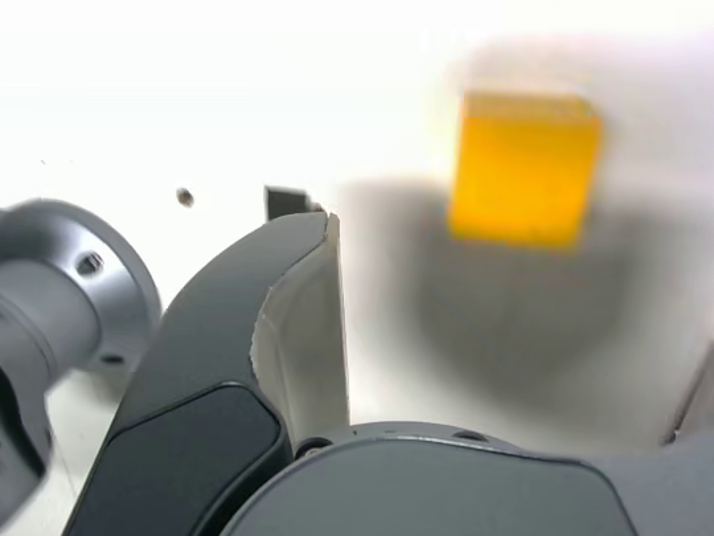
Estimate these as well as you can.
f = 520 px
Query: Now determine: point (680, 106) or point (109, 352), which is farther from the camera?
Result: point (109, 352)
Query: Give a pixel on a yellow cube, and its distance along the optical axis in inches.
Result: (526, 168), 6.3 in
